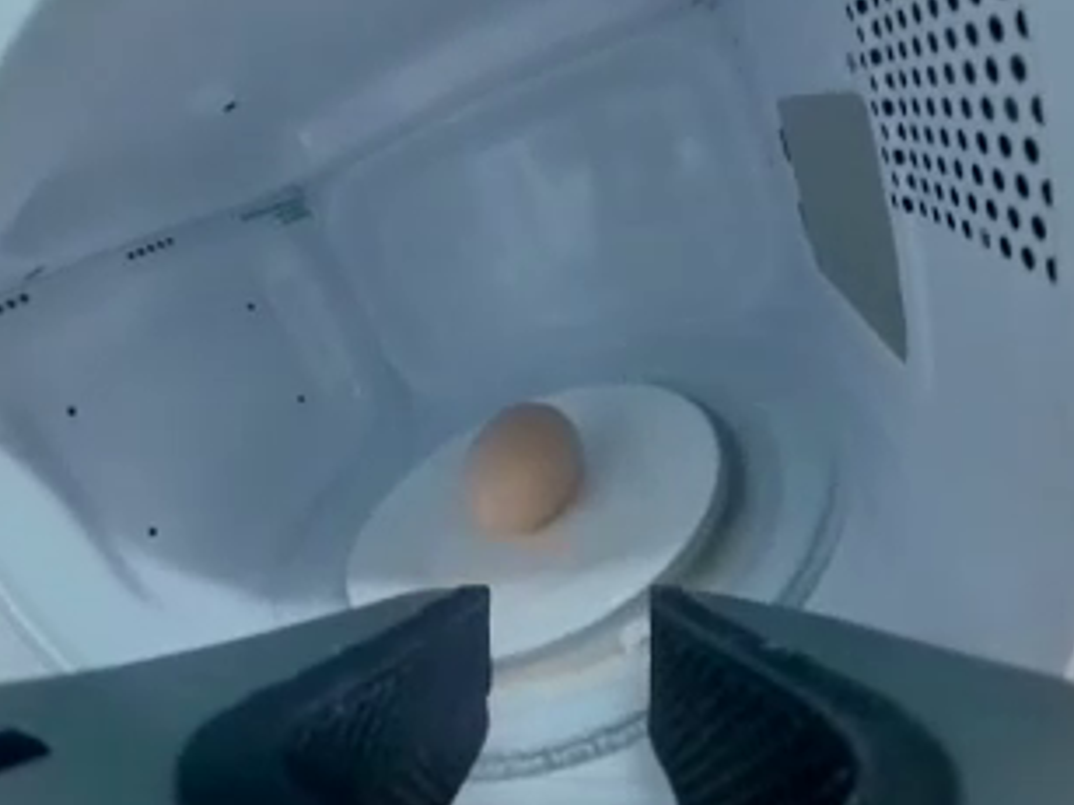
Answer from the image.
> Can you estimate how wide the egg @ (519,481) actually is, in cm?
The egg @ (519,481): about 4.0 centimeters.
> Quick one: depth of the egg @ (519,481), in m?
The depth is 0.174 meters.
